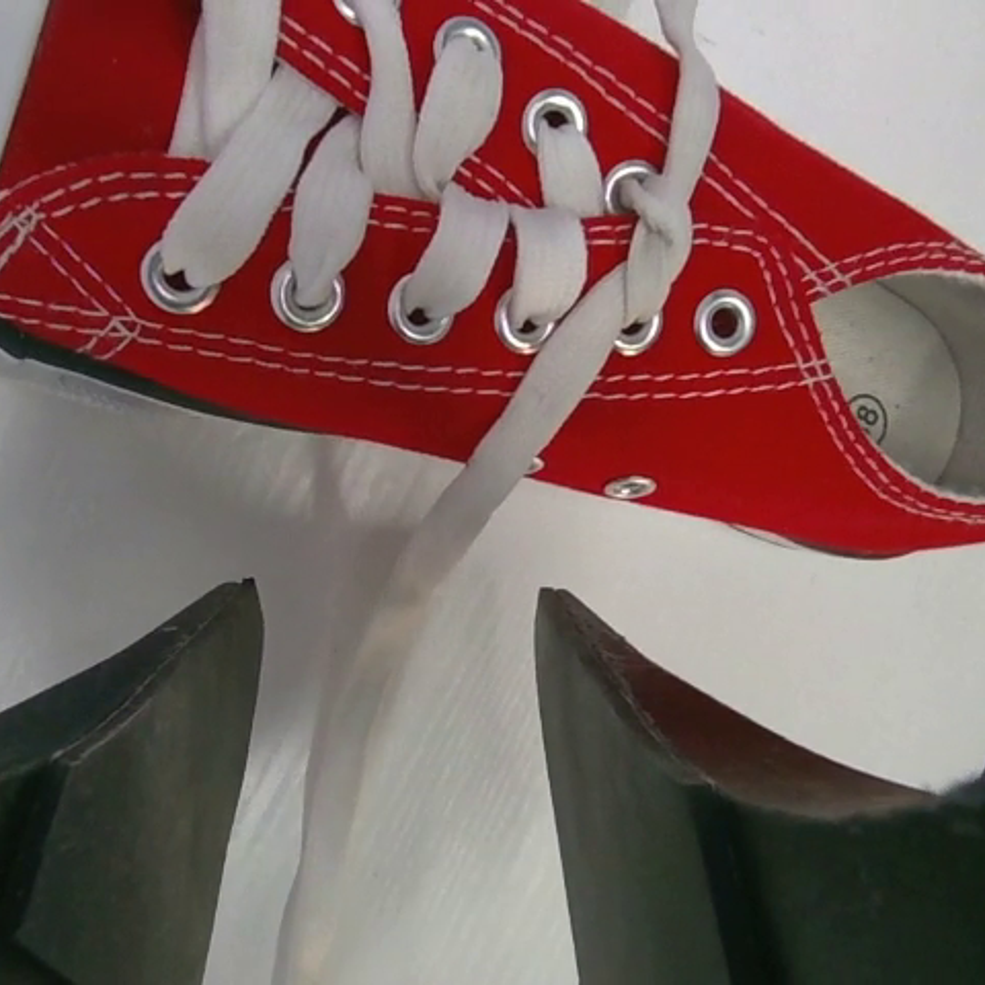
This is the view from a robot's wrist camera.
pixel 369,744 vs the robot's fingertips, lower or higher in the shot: Lower.
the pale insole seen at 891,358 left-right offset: Right: 10.5 centimetres.
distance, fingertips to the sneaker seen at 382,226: 6.1 centimetres.
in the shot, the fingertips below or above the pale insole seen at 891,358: Below.
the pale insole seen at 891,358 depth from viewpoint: 19.4 centimetres.
